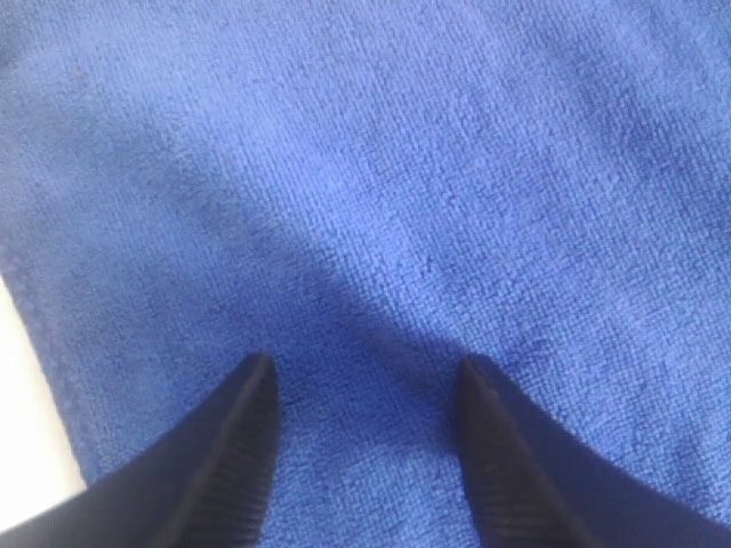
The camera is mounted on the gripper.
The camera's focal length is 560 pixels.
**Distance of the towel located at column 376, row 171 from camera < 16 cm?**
yes

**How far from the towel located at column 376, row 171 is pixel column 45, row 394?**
8.5 cm

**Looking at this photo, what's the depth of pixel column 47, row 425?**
12.1 cm

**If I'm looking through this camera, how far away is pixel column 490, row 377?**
10.4 cm

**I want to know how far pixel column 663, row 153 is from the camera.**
11.6 cm

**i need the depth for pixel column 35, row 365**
12.2 cm

